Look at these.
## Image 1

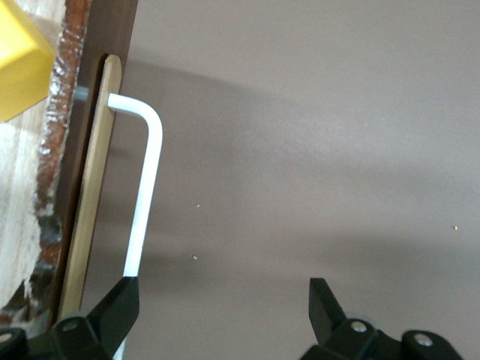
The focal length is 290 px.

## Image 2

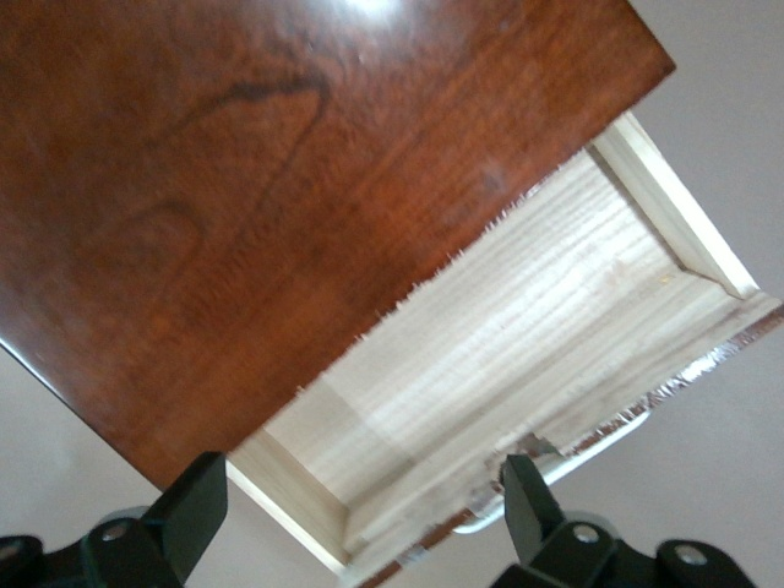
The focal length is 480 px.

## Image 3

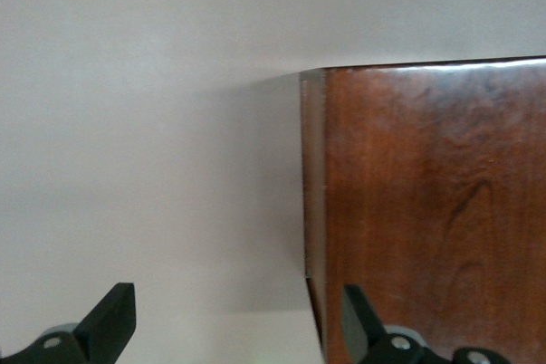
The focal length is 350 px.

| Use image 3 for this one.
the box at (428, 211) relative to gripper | right: 180mm, up: 4mm, forward: 188mm |
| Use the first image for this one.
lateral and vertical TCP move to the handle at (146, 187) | left: 41mm, up: 60mm |
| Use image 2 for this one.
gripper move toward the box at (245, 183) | left: 62mm, up: 112mm, forward: 73mm |
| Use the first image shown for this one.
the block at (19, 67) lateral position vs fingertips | left: 95mm |
